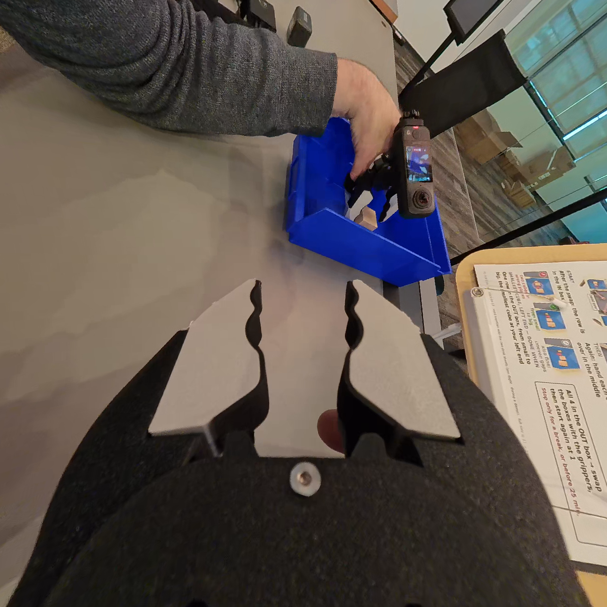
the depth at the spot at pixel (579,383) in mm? about 252 mm
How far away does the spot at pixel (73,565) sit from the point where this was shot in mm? about 40 mm
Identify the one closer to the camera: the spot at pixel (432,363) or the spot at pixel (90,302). the spot at pixel (432,363)
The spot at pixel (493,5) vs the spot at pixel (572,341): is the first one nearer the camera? nope
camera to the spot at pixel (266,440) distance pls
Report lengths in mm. about 290 mm
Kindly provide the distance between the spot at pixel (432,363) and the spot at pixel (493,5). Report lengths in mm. about 1877 mm
